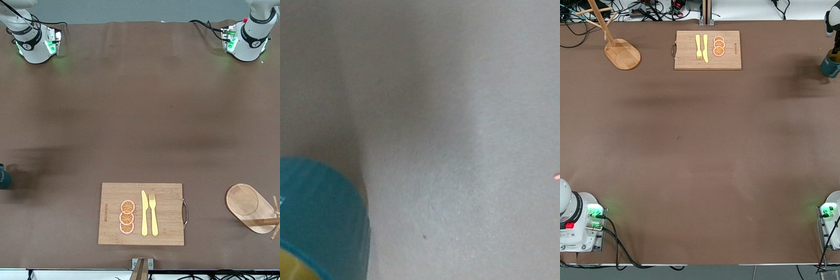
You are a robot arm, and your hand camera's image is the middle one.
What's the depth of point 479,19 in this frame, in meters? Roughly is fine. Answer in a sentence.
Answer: Seen from the camera, point 479,19 lies at a depth of 0.22m.
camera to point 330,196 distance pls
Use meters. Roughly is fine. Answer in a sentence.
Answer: From where the picture was taken, point 330,196 is about 0.19m away.
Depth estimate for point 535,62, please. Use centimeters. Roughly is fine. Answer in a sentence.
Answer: The camera sees point 535,62 at a depth of 22cm.
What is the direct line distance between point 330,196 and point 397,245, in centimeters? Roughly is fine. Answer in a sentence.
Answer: As the crow flies, point 330,196 to point 397,245 is 7cm.
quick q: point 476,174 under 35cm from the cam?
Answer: yes
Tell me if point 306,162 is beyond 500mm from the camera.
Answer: no
